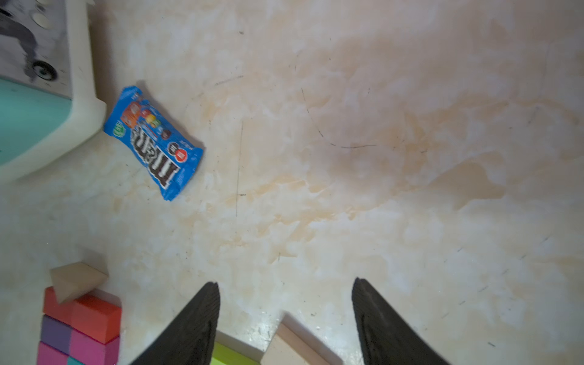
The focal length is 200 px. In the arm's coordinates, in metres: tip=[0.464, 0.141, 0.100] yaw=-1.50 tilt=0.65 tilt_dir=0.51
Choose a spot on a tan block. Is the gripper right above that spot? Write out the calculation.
Tan block: pixel (294, 347)
Spot straight below the gripper: (317, 250)
Offset right in the picture ≈ -0.019 m
Offset up in the picture ≈ -0.073 m
Picture right, in the arm's axes = (cos(yaw), sin(yaw)) = (cos(-1.50), sin(-1.50)) = (0.071, -0.997)
Picture up, in the arm's axes = (-sin(yaw), cos(yaw)) = (0.997, 0.071)
Move = offset right * picture right + offset up * picture up = -0.019 * (0.071, -0.997) + (-0.073) * (0.997, 0.071) = (-0.074, 0.014) m
Target = tip + move = (0.464, 0.141) + (-0.074, 0.014) = (0.390, 0.155) m
Length of the move = sqrt((-0.074)^2 + 0.014^2) = 0.075 m
Lined up (within 0.02 m)? 0.075 >= 0.02, so no
